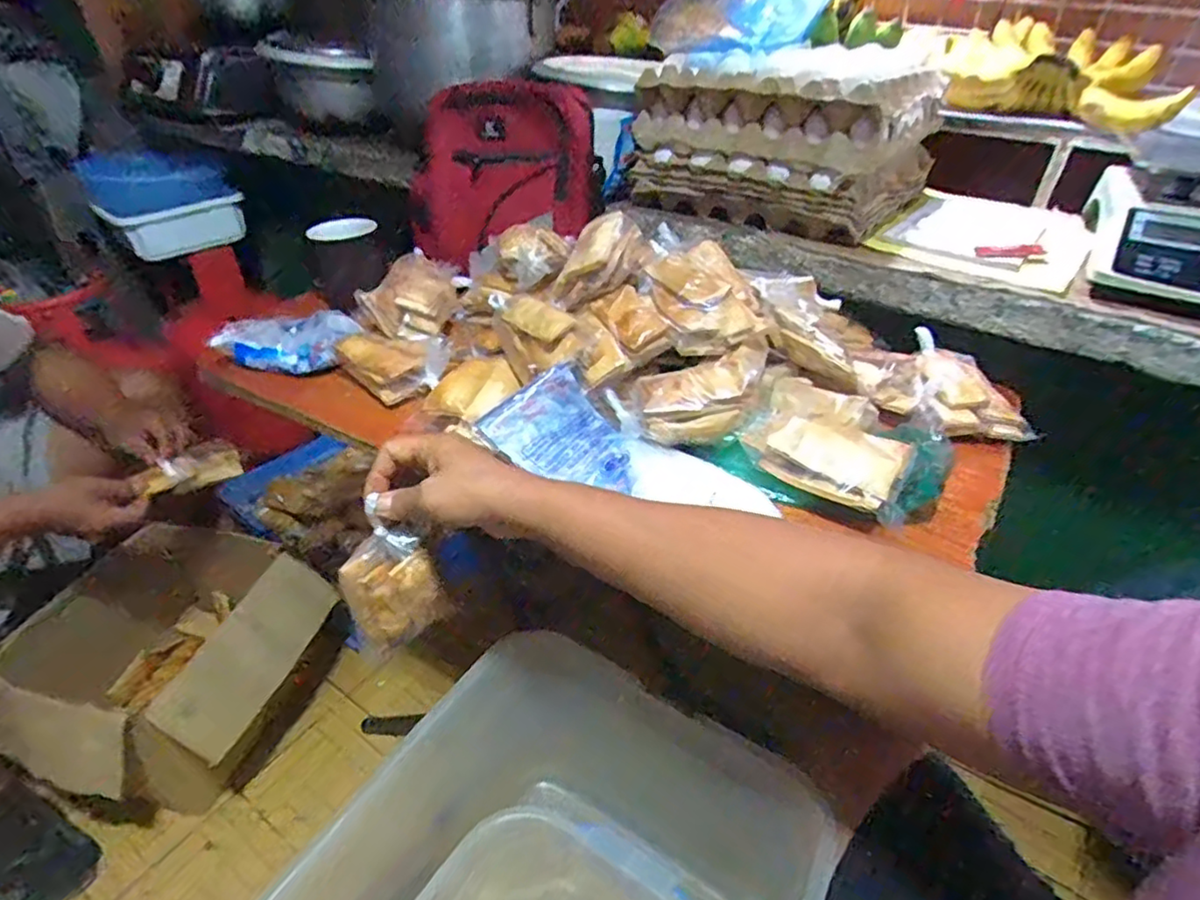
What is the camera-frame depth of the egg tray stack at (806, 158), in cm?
79.2
